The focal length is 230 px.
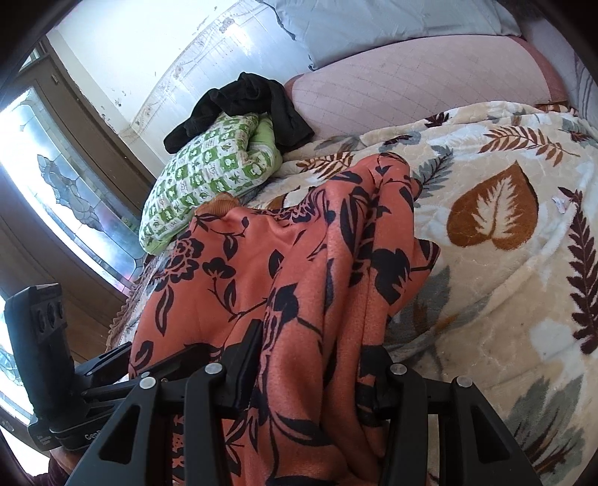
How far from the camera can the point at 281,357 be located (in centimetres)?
7.6

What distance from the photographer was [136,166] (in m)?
0.900

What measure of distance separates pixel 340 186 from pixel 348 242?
0.117 feet

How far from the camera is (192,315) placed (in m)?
0.151

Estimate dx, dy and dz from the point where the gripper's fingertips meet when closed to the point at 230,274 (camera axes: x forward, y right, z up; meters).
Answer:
(0.056, -0.062, 0.028)

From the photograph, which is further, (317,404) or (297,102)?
(297,102)

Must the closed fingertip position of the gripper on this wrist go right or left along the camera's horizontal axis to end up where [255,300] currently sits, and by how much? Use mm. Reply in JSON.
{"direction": "left", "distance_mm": 36}

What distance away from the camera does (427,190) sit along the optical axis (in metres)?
0.266

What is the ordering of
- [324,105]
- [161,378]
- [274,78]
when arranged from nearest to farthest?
[161,378]
[324,105]
[274,78]

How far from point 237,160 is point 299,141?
146mm

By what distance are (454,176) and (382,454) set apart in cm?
32.5

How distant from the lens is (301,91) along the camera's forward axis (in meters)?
0.435

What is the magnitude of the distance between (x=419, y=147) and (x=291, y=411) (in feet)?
1.326

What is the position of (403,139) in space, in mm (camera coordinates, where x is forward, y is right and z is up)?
(360, 189, 236)

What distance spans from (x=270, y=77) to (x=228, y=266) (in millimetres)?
757

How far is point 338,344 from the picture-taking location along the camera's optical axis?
8.5 cm

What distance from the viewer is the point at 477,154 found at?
0.245 meters

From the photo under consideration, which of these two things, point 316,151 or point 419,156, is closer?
point 419,156

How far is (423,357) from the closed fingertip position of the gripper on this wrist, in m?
0.111

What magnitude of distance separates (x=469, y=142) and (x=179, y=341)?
0.462 metres

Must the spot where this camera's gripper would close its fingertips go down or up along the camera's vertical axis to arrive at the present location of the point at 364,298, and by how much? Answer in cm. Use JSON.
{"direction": "up", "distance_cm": 2.2}

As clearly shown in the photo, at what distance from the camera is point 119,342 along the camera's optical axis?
0.458 metres

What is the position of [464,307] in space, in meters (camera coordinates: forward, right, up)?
(0.163, 0.141, -0.038)

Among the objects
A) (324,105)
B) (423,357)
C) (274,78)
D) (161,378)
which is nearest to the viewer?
(161,378)

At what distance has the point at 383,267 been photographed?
3.72 inches

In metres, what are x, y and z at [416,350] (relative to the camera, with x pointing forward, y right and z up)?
(0.165, 0.094, -0.072)

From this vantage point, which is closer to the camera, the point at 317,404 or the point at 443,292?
the point at 317,404
